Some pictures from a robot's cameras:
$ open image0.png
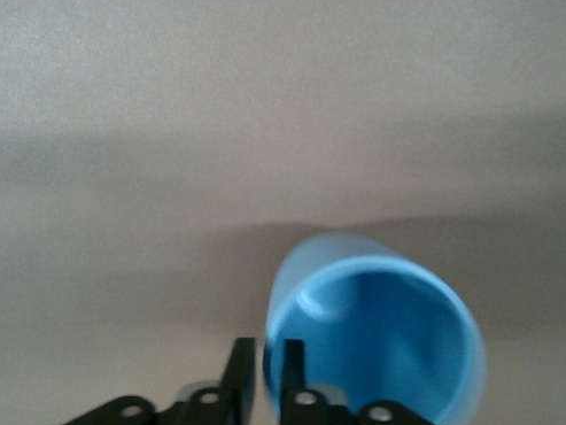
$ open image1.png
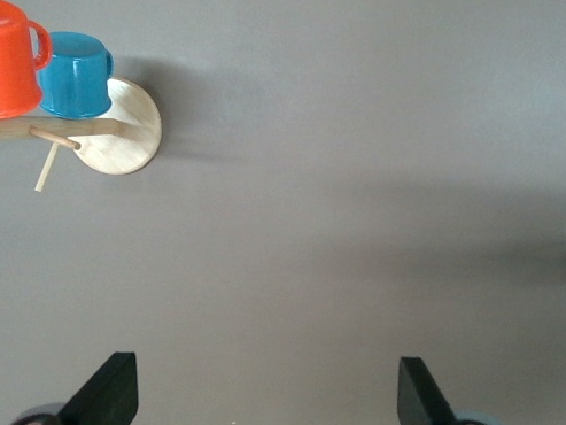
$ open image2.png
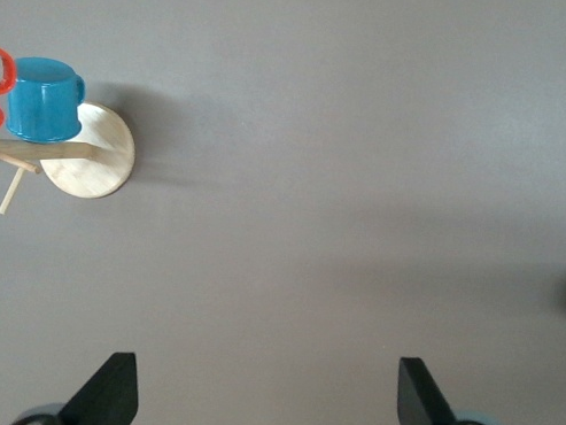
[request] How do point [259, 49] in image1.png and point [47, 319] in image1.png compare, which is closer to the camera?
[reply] point [259, 49] in image1.png
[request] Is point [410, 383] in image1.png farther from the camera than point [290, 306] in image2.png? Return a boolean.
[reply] false
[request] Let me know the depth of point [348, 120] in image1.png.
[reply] 60.1 cm
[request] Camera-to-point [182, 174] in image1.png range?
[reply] 62.9 cm
